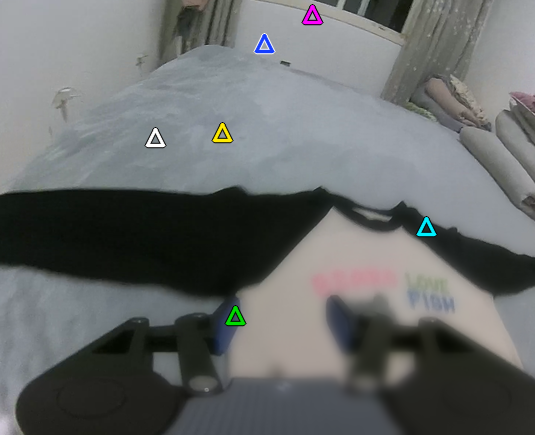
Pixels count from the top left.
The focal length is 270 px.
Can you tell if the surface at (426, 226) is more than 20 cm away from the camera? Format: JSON {"value": true}
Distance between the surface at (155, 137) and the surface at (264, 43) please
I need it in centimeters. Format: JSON {"value_cm": 220.6}
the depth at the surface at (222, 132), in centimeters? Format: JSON {"value_cm": 47.2}
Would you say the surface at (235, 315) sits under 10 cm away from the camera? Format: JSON {"value": false}
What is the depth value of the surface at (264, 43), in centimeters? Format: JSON {"value_cm": 207.9}
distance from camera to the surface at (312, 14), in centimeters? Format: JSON {"value_cm": 187.9}
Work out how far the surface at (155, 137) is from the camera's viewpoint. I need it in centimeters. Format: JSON {"value_cm": 40.0}
